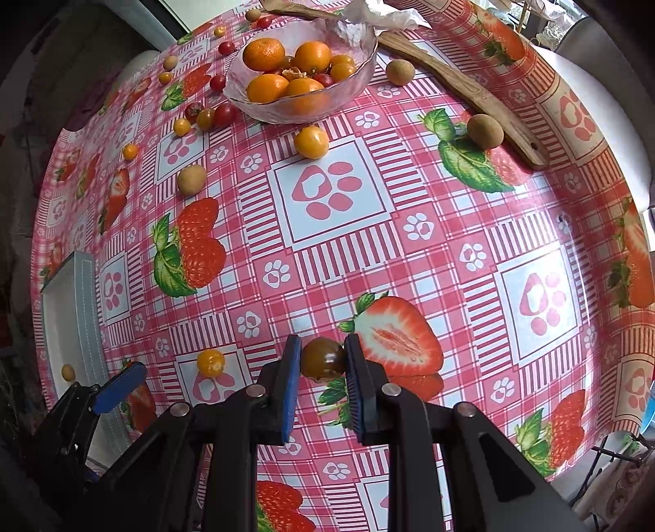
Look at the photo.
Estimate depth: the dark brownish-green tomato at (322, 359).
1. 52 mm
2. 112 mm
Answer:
2. 112 mm
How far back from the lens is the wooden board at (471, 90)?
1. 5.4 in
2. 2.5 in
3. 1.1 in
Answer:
1. 5.4 in
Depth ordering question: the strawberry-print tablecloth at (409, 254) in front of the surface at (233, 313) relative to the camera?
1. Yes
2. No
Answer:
1. Yes
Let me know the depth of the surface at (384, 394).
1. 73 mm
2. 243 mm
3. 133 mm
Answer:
1. 73 mm
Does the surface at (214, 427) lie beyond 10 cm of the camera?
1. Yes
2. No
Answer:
2. No
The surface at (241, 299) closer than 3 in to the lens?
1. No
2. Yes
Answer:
1. No
